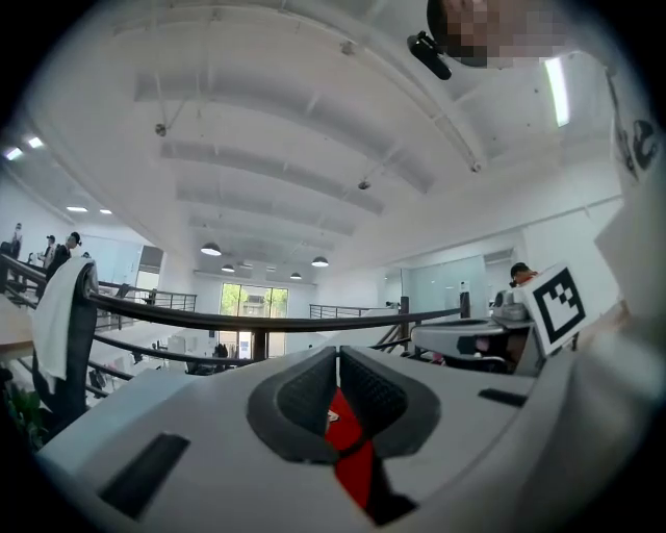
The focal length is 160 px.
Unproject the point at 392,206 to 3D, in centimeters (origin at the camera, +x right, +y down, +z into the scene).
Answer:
(163.0, -175.2, 422.9)

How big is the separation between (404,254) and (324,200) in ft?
8.618

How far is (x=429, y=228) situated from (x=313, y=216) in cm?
347.5

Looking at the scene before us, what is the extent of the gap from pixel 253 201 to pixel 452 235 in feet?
17.194

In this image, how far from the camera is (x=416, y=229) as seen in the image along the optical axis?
359.5 centimetres

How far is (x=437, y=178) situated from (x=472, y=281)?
314.4cm

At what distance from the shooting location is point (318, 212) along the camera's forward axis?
484.6 centimetres

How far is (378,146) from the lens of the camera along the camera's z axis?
241.4 cm

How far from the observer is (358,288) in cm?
554.8

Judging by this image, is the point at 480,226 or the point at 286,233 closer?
the point at 480,226

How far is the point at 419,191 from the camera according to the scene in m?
3.183

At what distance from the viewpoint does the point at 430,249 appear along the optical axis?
322.5 centimetres

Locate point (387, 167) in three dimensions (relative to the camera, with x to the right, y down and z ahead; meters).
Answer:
(0.999, -1.954, 2.684)

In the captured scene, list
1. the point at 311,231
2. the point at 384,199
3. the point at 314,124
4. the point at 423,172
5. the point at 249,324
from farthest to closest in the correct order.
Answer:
the point at 311,231
the point at 384,199
the point at 423,172
the point at 314,124
the point at 249,324

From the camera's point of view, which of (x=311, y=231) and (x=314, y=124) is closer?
(x=314, y=124)

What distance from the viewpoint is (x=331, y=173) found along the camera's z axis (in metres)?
3.274

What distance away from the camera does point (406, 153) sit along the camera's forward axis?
2.462 meters
